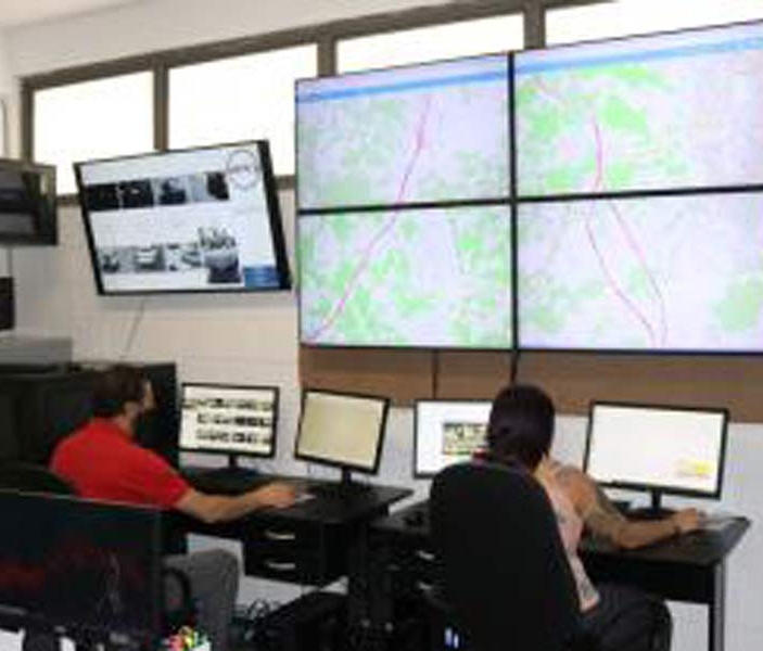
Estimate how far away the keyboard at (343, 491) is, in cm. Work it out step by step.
Opposite edges: (306, 489), (372, 491)
Physical span ≈ 24.7 cm
Apparent span = √((372 - 306)² + (491 - 489)²) = 66 px
Focal length ≈ 1090 px
Distance = focal length · physical span / apparent span = 1090 · 24.7 / 66 = 407.9 cm
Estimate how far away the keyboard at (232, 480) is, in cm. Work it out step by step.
Opposite edges: (182, 474), (272, 477)
Physical span ≈ 35.8 cm
Apparent span = √((272 - 182)² + (477 - 474)²) = 90 px
Distance = focal length · physical span / apparent span = 1090 · 35.8 / 90 = 433.6 cm
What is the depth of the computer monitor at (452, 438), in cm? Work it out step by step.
Opposite edges: (430, 399), (430, 478)
Physical span ≈ 28.2 cm
Apparent span = 478 - 399 = 79 px
Distance = focal length · physical span / apparent span = 1090 · 28.2 / 79 = 389.1 cm
